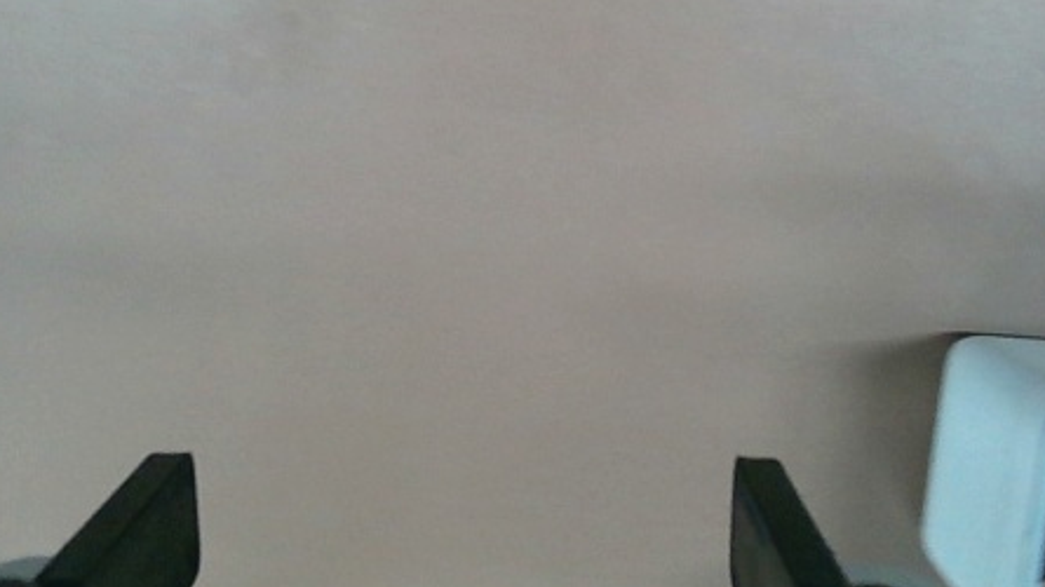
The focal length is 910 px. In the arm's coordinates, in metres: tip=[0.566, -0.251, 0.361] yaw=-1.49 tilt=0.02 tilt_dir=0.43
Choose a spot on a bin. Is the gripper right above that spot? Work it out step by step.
Bin: at (987, 480)
Where the gripper would land: (508, 233)
Gap right in the picture: about 0.244 m
Gap up in the picture: about -0.119 m
Picture right, in the arm's axes = (cos(yaw), sin(yaw)) = (cos(-1.49), sin(-1.49)) = (0.081, -0.997)
Picture up, in the arm's axes = (-sin(yaw), cos(yaw)) = (0.997, 0.081)
Move = gap right * picture right + gap up * picture up = 0.244 * (0.081, -0.997) + (-0.119) * (0.997, 0.081) = (-0.099, -0.253) m
Goal = tip + move = (0.566, -0.251) + (-0.099, -0.253) = (0.467, -0.504) m
Length of the move = sqrt((-0.099)^2 + (-0.253)^2) = 0.272 m
Lined up (within 0.02 m)? 0.272 >= 0.02, so no
